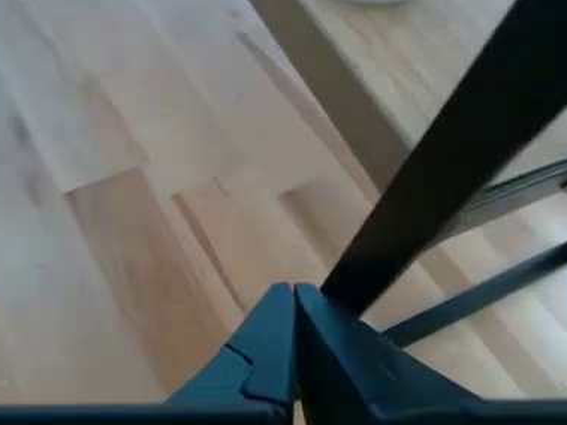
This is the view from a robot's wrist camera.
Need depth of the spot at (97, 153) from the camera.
9 inches
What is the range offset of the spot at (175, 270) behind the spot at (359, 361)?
6 inches
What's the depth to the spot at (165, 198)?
9 inches
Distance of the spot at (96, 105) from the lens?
10 inches
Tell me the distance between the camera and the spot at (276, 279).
9 inches
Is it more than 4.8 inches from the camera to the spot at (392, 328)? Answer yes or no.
Yes
